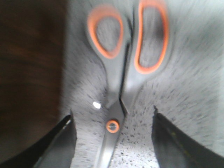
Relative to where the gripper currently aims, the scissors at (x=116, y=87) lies 0.3 cm right and 1.0 cm up.
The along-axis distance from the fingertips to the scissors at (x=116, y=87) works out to 4.7 cm.
